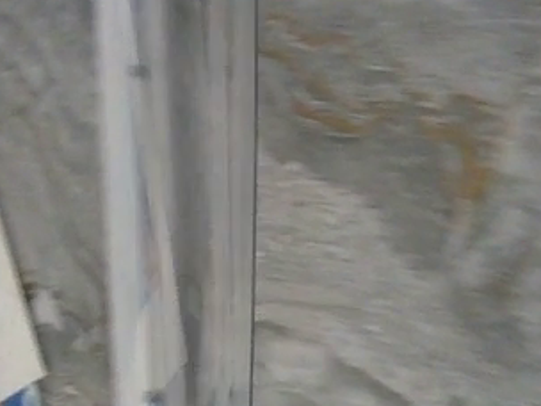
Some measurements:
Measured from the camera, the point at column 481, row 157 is 0.19 meters away.
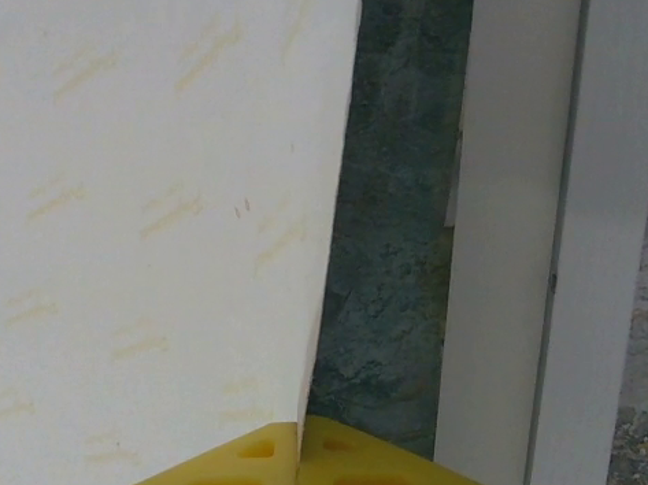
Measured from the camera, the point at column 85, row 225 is 0.19 meters away.
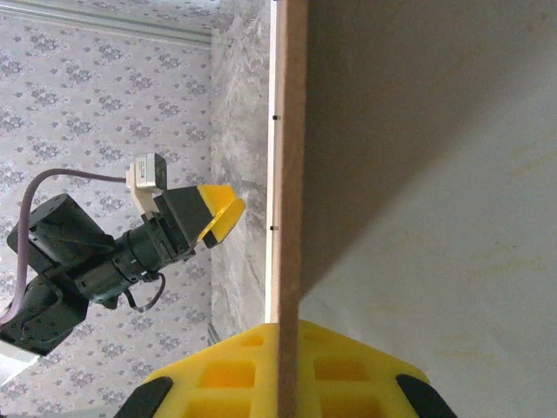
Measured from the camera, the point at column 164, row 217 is 0.34 meters away.
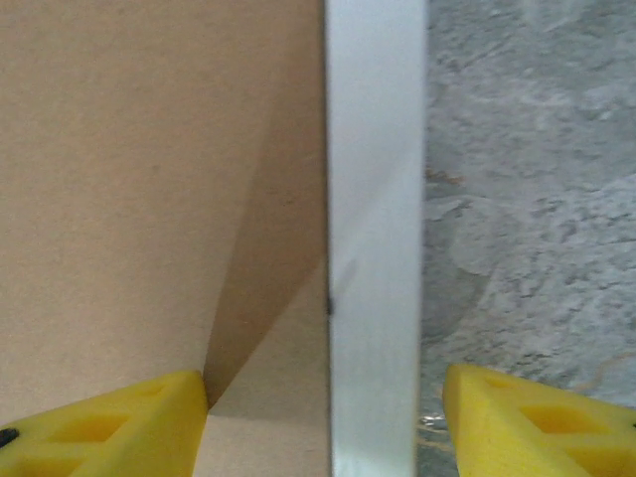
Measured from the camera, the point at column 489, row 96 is 0.09 meters away.
